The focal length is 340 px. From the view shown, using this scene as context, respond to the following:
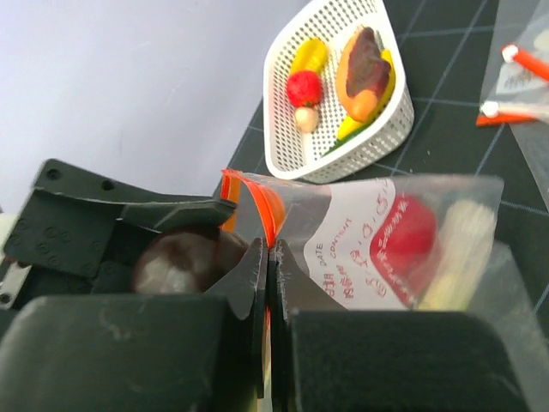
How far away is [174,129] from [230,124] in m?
0.14

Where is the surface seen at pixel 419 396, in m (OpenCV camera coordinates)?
(0.012, 0.017, 0.029)

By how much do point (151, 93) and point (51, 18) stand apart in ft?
0.66

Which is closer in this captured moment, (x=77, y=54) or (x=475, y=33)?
(x=475, y=33)

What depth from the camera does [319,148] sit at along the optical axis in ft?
1.92

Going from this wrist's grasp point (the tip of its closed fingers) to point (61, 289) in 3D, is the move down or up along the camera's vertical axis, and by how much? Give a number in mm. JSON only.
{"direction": "down", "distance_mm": 32}

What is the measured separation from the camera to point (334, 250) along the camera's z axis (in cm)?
17.0

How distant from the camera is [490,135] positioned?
38.8 cm

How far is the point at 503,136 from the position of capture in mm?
376

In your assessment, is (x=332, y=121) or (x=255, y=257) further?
(x=332, y=121)

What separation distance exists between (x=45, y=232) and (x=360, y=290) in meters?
0.18

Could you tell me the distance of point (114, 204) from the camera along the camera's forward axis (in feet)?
0.64

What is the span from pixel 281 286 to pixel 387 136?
0.40 meters

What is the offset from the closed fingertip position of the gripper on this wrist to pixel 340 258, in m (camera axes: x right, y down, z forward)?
(0.036, 0.009, 0.021)

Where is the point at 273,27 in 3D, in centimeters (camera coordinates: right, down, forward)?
(-0.6, -42.6, 80.2)

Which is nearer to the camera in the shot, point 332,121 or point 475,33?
point 475,33

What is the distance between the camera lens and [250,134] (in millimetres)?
779

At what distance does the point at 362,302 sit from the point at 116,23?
0.70 metres

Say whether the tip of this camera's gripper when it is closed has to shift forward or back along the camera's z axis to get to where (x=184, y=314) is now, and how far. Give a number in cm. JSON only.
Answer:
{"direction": "back", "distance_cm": 11.6}

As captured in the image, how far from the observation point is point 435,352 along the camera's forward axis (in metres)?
0.03

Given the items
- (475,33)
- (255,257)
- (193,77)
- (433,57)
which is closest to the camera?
(255,257)

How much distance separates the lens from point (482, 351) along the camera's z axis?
0.03m

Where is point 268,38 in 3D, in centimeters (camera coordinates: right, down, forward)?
(-1.9, -40.2, 80.3)

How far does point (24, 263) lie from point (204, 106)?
64.0 cm

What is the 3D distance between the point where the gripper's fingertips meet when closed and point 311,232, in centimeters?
2.6

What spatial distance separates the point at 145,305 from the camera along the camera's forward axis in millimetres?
34

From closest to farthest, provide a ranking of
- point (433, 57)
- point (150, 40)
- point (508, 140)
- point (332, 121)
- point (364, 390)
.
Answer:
1. point (364, 390)
2. point (508, 140)
3. point (433, 57)
4. point (332, 121)
5. point (150, 40)
